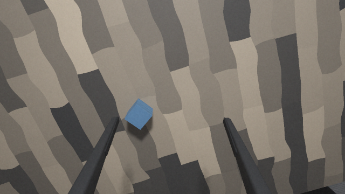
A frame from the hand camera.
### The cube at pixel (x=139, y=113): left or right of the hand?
left

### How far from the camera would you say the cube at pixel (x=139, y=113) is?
19.1 cm

